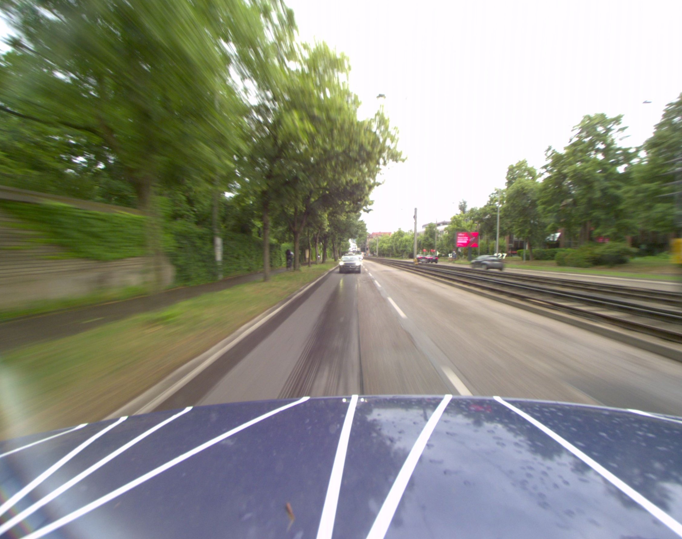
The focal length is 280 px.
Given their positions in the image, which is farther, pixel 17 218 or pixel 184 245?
pixel 184 245

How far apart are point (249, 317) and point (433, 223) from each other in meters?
73.1

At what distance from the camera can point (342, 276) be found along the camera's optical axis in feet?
63.6

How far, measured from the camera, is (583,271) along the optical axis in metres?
21.4

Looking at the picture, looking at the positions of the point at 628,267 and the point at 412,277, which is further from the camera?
the point at 628,267

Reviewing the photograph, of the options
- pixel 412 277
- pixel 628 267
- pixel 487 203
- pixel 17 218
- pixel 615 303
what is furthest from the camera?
pixel 487 203

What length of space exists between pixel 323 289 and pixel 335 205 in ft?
25.3

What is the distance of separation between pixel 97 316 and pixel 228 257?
28.8ft

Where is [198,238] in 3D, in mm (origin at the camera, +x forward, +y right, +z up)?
(12410, -6192, 1364)

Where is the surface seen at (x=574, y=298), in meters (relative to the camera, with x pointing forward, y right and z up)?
(9.02, 7.95, -0.97)

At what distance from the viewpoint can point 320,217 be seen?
69.8 ft

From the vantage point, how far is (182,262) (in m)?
11.0

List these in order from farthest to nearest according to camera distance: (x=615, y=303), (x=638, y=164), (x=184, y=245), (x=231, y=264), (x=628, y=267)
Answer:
(x=628, y=267) > (x=638, y=164) > (x=231, y=264) > (x=184, y=245) > (x=615, y=303)

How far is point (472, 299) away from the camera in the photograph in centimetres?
906

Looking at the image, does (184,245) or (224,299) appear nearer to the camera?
(224,299)

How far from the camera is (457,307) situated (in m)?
7.86

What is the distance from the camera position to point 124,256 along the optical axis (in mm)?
8570

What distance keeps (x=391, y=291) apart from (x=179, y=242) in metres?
8.46

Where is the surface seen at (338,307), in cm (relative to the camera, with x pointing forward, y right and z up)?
(866, -5, -116)

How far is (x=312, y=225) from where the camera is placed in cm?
2353

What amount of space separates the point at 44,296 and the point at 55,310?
385 mm

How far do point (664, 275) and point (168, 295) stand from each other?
28098 millimetres

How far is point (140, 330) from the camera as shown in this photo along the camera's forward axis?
17.1 ft
